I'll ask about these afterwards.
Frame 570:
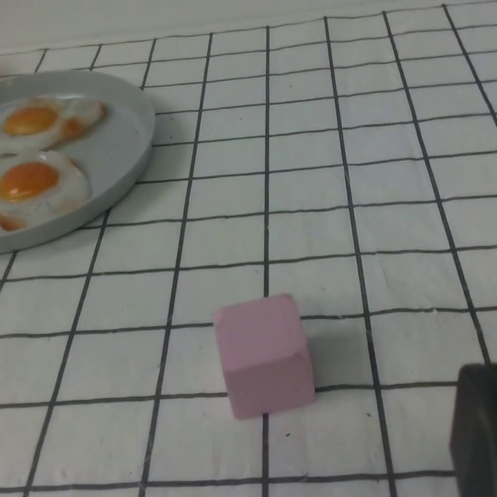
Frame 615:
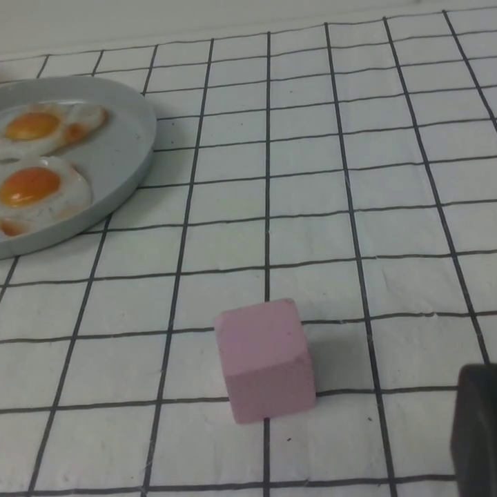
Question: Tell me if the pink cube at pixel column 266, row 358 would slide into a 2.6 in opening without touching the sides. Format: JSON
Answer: {"answer": true}

